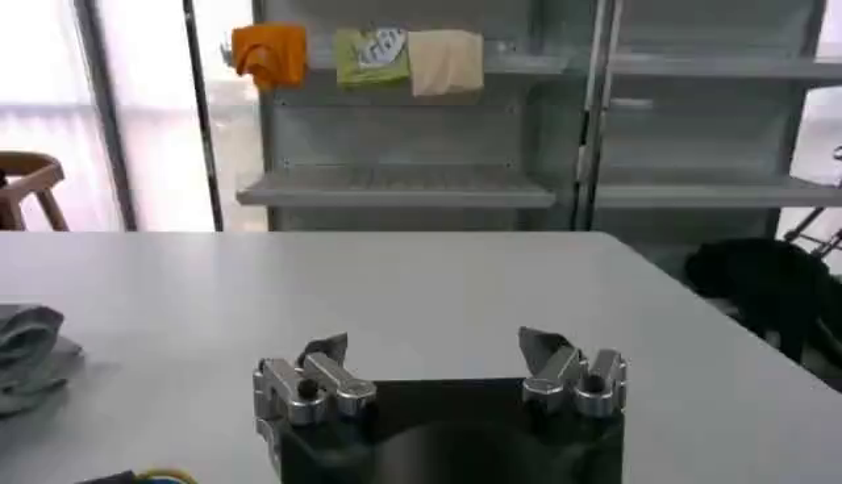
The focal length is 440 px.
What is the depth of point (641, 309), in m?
0.477
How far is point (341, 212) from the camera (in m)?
1.588
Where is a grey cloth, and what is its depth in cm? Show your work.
Position in the image: (40, 355)
Opposite edges: (40, 307), (40, 403)
Size in the image = 403 − 307 = 96 px
Physical size ≈ 7.1 cm
Distance = focal length × physical size / size in the image = 440 × 7.1 / 96 = 32.5 cm
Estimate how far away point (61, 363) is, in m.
0.360
